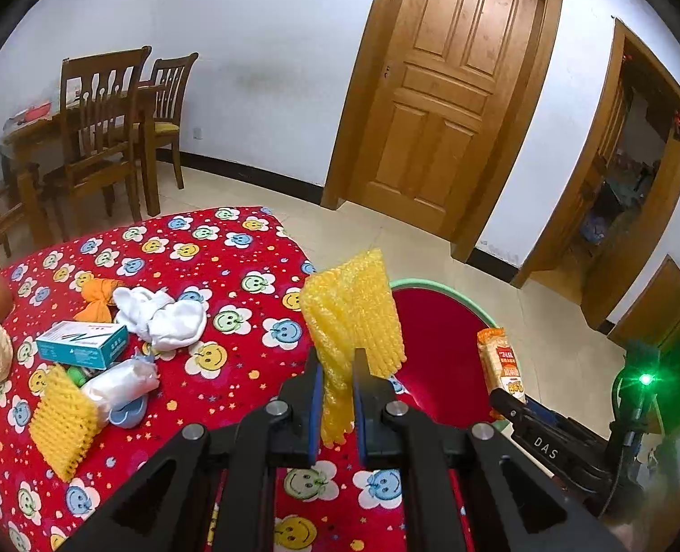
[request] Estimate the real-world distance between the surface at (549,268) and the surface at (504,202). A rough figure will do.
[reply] Roughly 4 feet
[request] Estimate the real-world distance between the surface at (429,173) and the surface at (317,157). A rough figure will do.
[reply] Roughly 2 feet
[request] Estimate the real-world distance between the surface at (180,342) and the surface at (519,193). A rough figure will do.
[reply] Roughly 5 feet
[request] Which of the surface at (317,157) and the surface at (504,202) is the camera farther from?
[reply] The surface at (317,157)
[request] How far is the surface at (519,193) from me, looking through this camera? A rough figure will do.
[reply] Roughly 4 feet
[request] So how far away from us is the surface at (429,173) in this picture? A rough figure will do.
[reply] Roughly 5 feet
